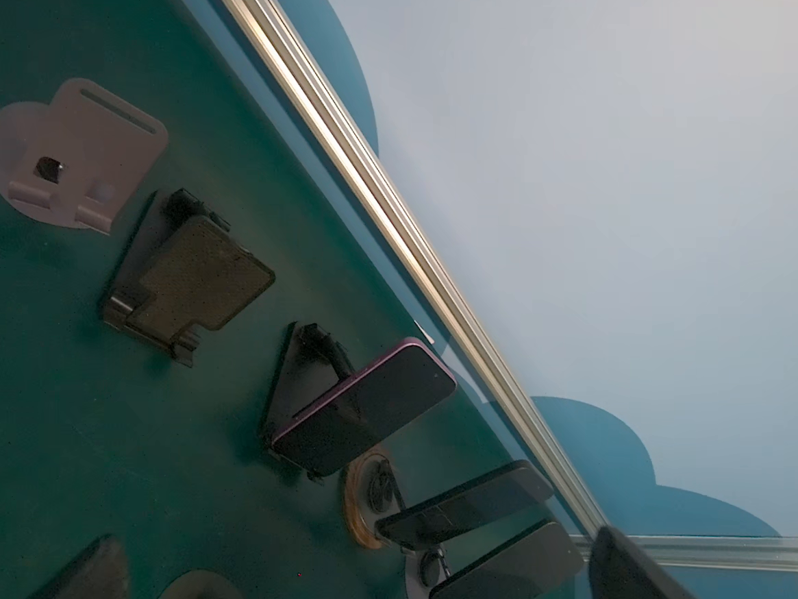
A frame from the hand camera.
### If this photo were flipped left to right, which half would the grey stand located at (73, 152) appear in, right or left?
right

### To spot the grey stand located at (73, 152) near the end of an edge-to-edge sweep of the photo, should the sweep begin at the right or left edge?
right

